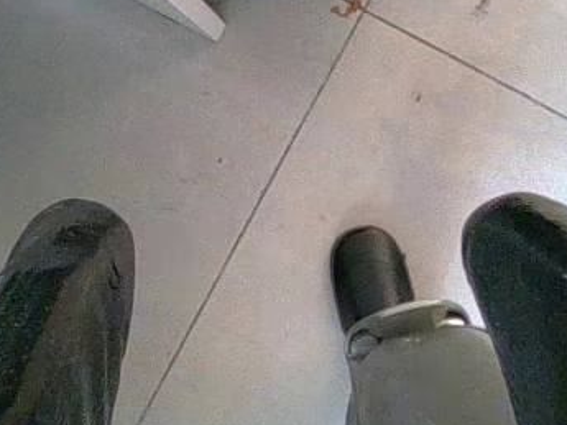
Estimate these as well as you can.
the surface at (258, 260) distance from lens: 64.0 centimeters
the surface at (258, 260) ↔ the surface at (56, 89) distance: 25.9 centimeters
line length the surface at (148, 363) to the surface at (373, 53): 37.0 centimeters
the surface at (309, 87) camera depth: 61.8 centimeters
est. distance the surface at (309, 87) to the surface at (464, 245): 52.2 centimeters
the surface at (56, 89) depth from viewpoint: 64.2 centimeters
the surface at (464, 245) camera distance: 11.0 centimeters
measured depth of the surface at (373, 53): 61.0 centimeters
